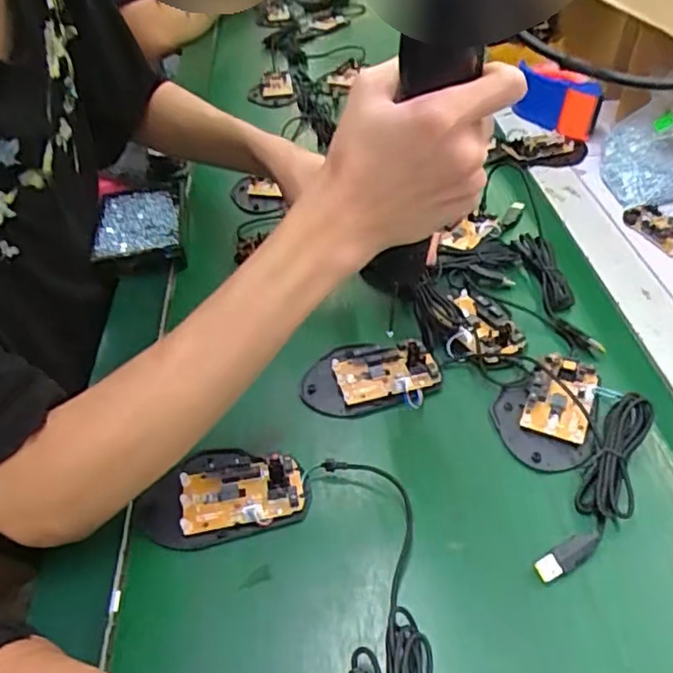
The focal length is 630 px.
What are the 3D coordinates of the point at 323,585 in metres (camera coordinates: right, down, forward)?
(-0.008, 0.152, 0.383)

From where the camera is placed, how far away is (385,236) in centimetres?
37.6

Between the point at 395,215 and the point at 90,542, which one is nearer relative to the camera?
the point at 395,215

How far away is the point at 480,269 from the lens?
0.60 m

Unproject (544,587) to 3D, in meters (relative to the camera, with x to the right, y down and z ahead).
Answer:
(0.125, 0.150, 0.375)

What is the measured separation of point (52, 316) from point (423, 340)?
32.1cm

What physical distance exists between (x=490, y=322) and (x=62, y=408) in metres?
0.35

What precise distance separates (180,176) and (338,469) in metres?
0.52

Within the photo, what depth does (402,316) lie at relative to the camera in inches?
22.39

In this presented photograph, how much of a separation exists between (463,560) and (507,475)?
0.07 m

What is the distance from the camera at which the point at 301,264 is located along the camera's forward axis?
0.36 m

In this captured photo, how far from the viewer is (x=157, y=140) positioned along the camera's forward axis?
70.5 centimetres

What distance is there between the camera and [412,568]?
388 millimetres

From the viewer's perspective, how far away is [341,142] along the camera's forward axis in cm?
36.6

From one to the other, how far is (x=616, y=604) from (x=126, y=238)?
56.6 centimetres

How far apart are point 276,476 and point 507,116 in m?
0.66

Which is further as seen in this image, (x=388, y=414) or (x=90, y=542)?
(x=388, y=414)

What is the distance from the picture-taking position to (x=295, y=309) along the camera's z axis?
37.1 centimetres

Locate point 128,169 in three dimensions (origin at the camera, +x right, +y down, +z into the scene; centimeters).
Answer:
(-52.1, -41.6, 156.4)

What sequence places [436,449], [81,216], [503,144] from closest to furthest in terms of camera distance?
[436,449], [81,216], [503,144]

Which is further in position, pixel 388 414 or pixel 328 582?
pixel 388 414

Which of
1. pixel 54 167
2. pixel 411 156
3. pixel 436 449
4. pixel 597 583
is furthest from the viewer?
pixel 54 167

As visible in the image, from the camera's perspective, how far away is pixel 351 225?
36.2 cm
